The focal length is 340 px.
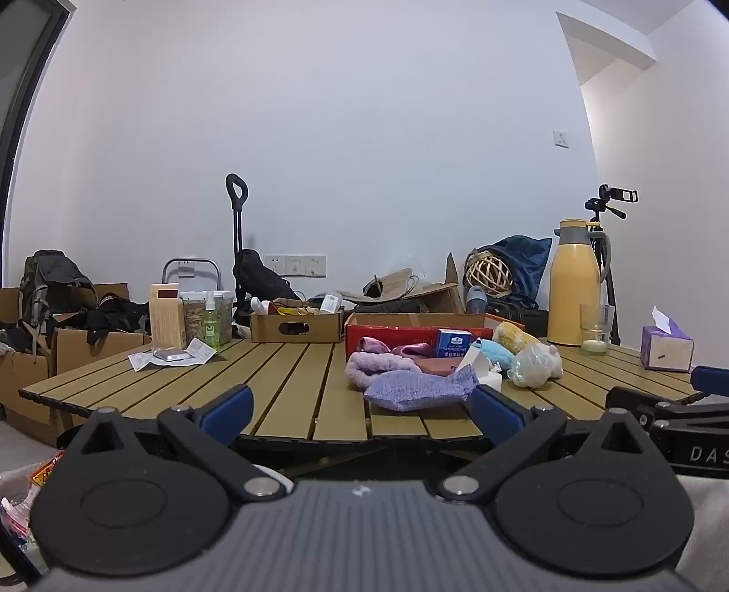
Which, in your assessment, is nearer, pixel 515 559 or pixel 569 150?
pixel 515 559

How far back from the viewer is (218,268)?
133.3 centimetres

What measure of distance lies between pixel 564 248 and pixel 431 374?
557mm

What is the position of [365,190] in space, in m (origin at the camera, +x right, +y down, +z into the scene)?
(0.011, -0.468, 1.342)

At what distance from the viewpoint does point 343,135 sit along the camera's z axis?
4.331 feet

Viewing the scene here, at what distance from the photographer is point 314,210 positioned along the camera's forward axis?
1.343 metres

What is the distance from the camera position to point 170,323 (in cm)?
64.2

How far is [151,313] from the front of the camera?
63.1 cm

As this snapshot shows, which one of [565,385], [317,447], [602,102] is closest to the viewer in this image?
[317,447]

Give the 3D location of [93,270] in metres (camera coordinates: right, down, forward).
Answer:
(-1.348, -0.171, 1.301)

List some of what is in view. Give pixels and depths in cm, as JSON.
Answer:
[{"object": "purple sock", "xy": [417, 388], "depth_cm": 35.7}, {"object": "white wall", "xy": [342, 137], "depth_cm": 132.1}]

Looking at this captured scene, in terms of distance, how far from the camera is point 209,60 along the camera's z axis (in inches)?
49.29

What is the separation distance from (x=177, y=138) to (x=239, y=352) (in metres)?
1.233

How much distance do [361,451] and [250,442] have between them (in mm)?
107

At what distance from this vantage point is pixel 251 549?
0.122ft

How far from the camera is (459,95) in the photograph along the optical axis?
131.6cm

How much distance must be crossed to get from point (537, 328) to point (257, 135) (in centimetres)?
132.4

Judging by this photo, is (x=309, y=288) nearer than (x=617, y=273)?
Yes
